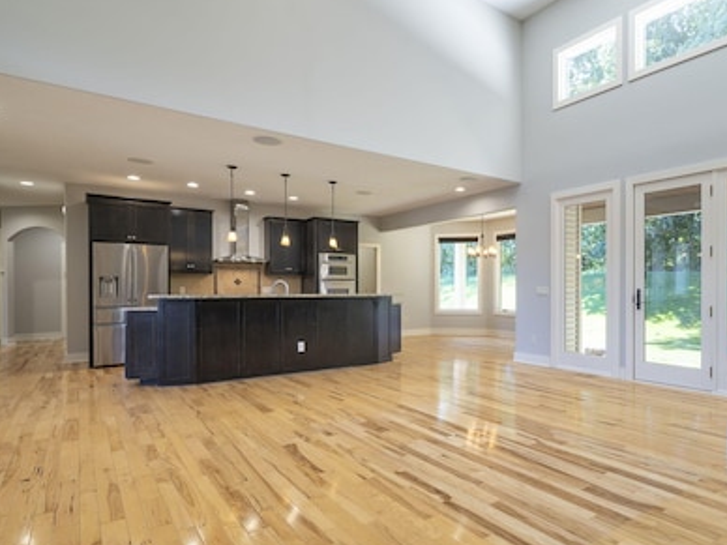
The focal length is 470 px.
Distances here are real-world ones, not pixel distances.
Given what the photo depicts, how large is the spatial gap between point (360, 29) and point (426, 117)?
1.19 metres

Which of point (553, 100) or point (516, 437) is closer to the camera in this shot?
point (516, 437)

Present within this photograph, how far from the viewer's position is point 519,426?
11.1ft

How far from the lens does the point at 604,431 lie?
3151 millimetres

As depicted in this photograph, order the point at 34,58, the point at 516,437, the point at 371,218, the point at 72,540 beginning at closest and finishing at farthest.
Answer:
the point at 72,540
the point at 516,437
the point at 34,58
the point at 371,218

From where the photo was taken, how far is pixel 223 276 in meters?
9.19

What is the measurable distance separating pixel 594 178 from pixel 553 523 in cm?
484

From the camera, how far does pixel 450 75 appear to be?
20.3 ft

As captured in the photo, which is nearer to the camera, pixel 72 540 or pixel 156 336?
pixel 72 540

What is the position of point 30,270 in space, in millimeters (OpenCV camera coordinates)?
(-7146, 64, 11877)

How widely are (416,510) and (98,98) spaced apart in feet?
14.0

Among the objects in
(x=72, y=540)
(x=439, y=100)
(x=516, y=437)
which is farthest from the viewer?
(x=439, y=100)

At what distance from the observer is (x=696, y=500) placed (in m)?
1.99

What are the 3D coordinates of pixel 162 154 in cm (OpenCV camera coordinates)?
(-231, -137, 627)

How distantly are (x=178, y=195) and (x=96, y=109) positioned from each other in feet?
13.1

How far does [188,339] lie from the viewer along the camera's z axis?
5770 mm

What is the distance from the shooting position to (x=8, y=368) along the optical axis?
753 centimetres

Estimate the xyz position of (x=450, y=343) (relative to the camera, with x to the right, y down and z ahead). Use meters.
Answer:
(1.90, 1.53, 9.60)

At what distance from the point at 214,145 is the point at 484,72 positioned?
3.65 meters

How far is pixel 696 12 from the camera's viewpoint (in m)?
4.73

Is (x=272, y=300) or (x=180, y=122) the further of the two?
(x=272, y=300)

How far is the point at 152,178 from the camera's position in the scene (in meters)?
7.70

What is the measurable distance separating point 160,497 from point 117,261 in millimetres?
5924
